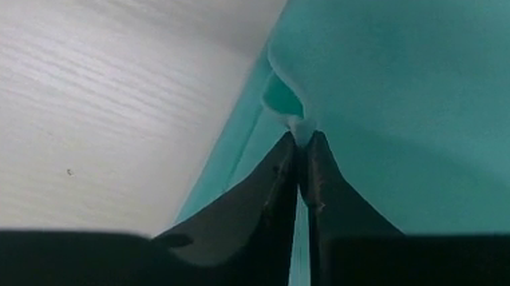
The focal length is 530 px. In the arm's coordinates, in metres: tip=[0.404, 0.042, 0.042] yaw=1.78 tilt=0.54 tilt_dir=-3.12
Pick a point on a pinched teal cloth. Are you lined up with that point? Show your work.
Pinched teal cloth: pixel (455, 102)
Spot straight below the gripper: (295, 101)
Offset right in the picture ≈ 0.057 m
Offset up in the picture ≈ -0.003 m
Picture right, in the arm's axes = (cos(yaw), sin(yaw)) = (cos(1.78), sin(1.78)) = (-0.208, 0.978)
Picture up, in the arm's axes = (-sin(yaw), cos(yaw)) = (-0.978, -0.208)
Move = offset right × picture right + offset up × picture up = 0.057 × (-0.208, 0.978) + (-0.003) × (-0.978, -0.208) = (-0.009, 0.056) m
Goal = tip + move = (0.404, 0.042) + (-0.009, 0.056) = (0.395, 0.098) m
Length of the move = √((-0.009)² + 0.056²) = 0.057 m
Lined up (within 0.02 m)? 0.057 ≥ 0.02, so no
